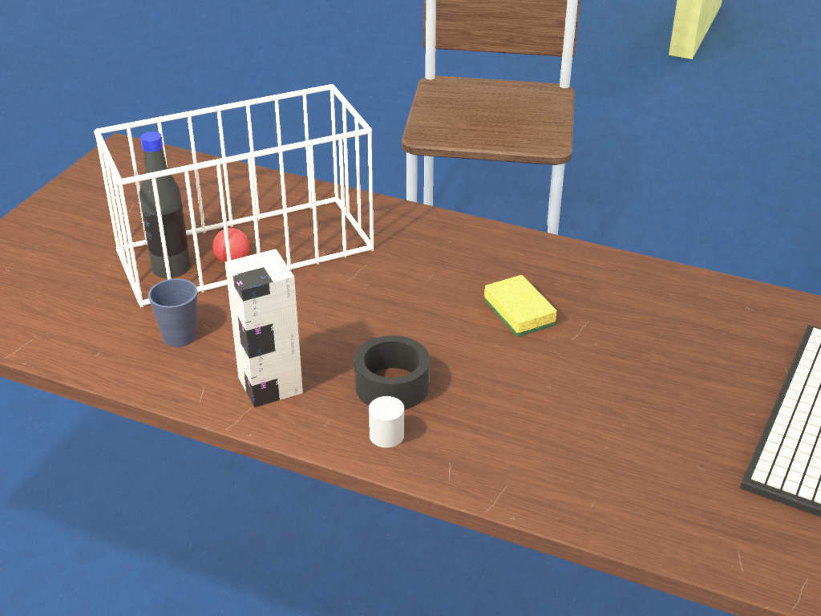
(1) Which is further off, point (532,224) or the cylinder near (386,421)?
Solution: point (532,224)
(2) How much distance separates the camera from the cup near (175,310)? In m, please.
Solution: 1.55
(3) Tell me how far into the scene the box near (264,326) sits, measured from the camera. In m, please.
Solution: 1.43
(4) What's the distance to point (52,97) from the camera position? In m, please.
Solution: 4.09
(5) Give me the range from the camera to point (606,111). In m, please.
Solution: 4.01
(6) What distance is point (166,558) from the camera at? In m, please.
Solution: 2.38
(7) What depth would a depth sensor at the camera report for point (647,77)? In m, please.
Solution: 4.23
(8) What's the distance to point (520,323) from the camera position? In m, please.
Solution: 1.61
